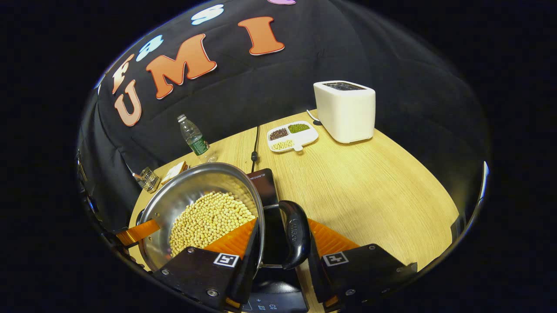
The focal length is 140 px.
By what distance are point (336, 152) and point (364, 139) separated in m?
0.096

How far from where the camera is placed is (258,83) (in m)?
0.519

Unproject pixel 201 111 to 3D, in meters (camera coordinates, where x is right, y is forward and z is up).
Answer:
(-0.363, 0.586, 0.329)

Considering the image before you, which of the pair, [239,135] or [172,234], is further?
[239,135]

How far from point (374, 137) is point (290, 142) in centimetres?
25.0

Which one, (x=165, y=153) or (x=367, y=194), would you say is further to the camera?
(x=165, y=153)

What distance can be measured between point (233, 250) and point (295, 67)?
0.707 meters

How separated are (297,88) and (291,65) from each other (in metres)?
0.132

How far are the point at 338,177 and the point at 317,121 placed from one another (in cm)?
27.7

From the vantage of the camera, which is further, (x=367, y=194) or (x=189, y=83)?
(x=189, y=83)

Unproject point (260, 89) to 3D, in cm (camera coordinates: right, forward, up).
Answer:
(-6.6, 54.5, 40.7)

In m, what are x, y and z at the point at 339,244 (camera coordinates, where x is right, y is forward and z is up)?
(0.047, 0.084, -0.061)

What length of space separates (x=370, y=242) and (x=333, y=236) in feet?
0.425

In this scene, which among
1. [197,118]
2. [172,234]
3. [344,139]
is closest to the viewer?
[172,234]

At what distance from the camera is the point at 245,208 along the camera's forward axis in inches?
7.97

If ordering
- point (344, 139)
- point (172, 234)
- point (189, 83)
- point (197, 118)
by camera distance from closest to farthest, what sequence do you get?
point (172, 234) → point (344, 139) → point (189, 83) → point (197, 118)

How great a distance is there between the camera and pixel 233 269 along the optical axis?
0.057 m

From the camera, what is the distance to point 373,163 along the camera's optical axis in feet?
0.878

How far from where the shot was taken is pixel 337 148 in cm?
34.3

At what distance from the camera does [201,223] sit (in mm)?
198

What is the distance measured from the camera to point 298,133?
0.420m

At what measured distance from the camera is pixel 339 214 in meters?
0.214

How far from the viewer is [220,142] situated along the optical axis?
588 millimetres
